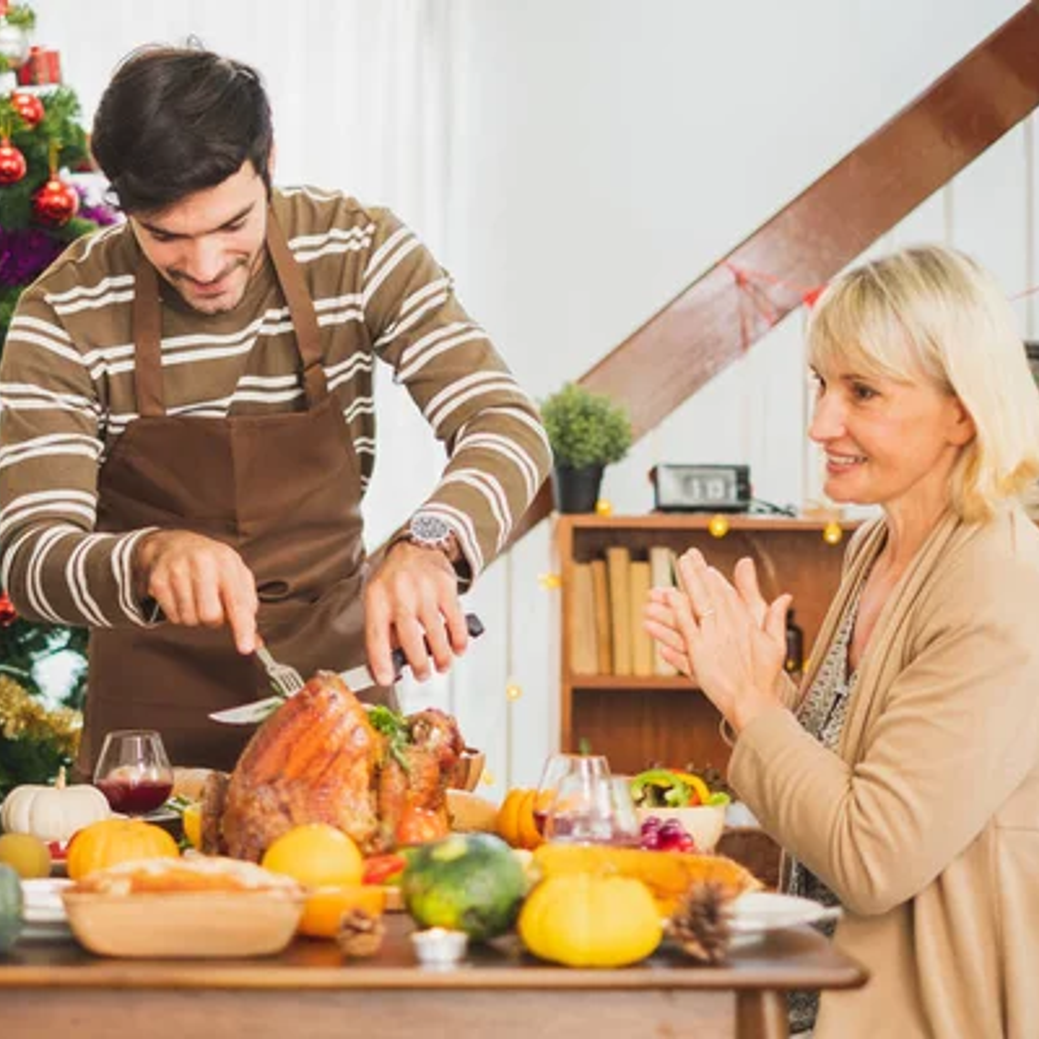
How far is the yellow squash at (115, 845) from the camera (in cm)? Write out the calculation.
Opposite edges: (65, 865), (174, 838)
Real size ≈ 9.7 cm
Apparent size = √((174 - 65)² + (865 - 838)²) = 112 px
Focal length ≈ 1910 px
Distance from the camera = focal length × real size / apparent size = 1910 × 9.7 / 112 = 165.4 cm
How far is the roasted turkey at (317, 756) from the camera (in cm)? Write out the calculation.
Opposite edges: (210, 784), (451, 784)
Real size ≈ 22.3 cm
Apparent size = 451 - 210 = 241 px
Distance from the camera = focal length × real size / apparent size = 1910 × 22.3 / 241 = 176.7 cm
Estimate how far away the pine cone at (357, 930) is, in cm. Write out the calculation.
Opposite edges: (335, 933), (384, 933)
Real size ≈ 3.5 cm
Apparent size = 384 - 335 = 49 px
Distance from the camera = focal length × real size / apparent size = 1910 × 3.5 / 49 = 136.4 cm
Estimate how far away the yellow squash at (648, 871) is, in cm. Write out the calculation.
Opposite edges: (533, 865), (761, 887)
Real size ≈ 18.6 cm
Apparent size = √((761 - 533)² + (887 - 865)²) = 229 px
Distance from the camera = focal length × real size / apparent size = 1910 × 18.6 / 229 = 155.1 cm
